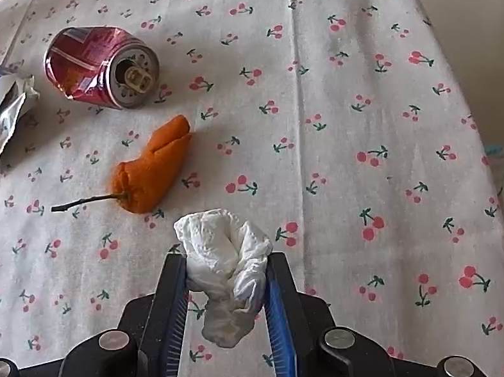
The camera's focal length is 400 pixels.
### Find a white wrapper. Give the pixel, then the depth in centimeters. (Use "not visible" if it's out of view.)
(x=12, y=122), 29 centimetres

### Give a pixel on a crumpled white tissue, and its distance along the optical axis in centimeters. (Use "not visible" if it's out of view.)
(x=227, y=265), 11 centimetres

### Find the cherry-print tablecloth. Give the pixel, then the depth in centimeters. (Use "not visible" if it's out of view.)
(x=352, y=112), 24 centimetres

